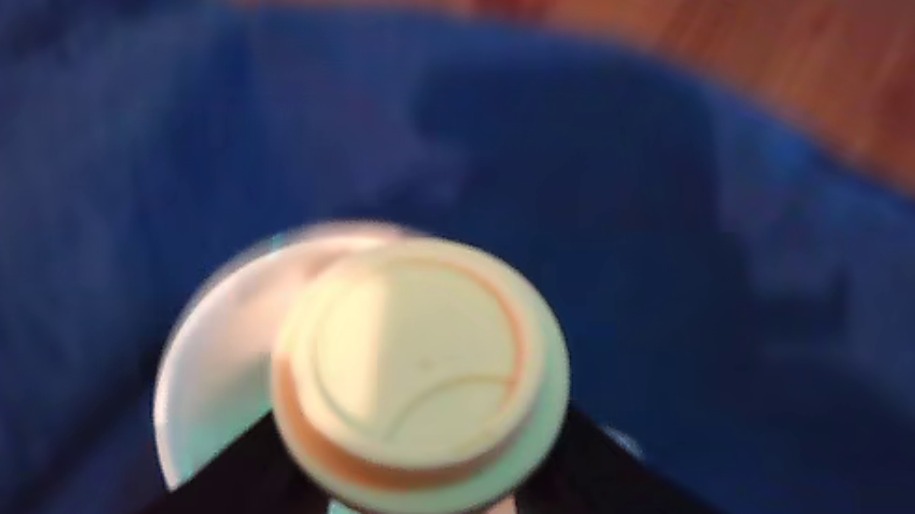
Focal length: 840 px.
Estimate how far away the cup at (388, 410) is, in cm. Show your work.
True size ≈ 3.4 cm
Endpoints: (319, 485), (517, 274)
Size in the image = sqrt((517 - 319)^2 + (485 - 274)^2) = 289 px
Depth = focal length * true size / size in the image = 840 * 3.4 / 289 = 9.9 cm
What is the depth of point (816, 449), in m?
0.252
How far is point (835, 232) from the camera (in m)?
0.274
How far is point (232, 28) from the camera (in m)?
0.264
